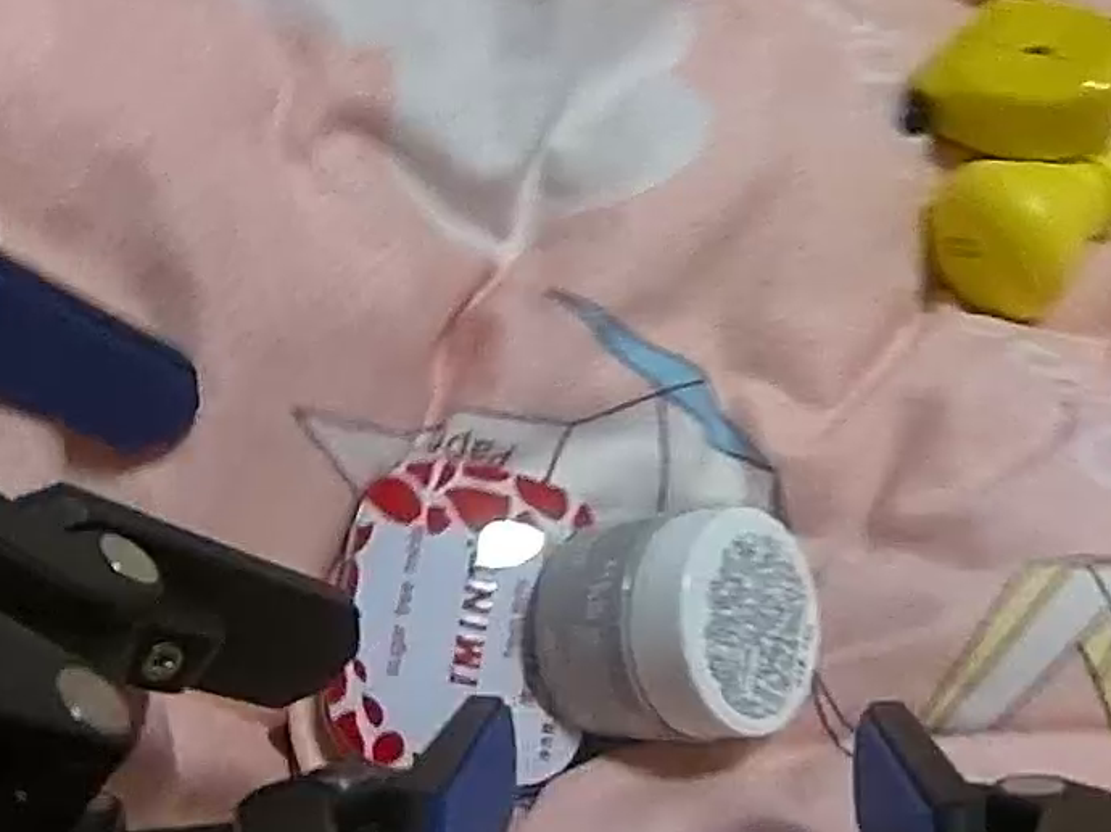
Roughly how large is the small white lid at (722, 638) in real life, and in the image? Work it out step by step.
True span ≈ 3.8 cm
Opposite edges: (722, 507), (722, 737)
Span in pixels = 737 - 507 = 230 px
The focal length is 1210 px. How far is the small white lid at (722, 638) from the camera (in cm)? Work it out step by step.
Distance from the camera = focal length × true span / span in pixels = 1210 × 3.8 / 230 = 20.0 cm
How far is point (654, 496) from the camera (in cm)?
24.2
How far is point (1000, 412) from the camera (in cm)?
24.2
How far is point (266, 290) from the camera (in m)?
0.202
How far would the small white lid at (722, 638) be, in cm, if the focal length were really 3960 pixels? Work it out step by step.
Distance from the camera = focal length × true span / span in pixels = 3960 × 3.8 / 230 = 65.4 cm
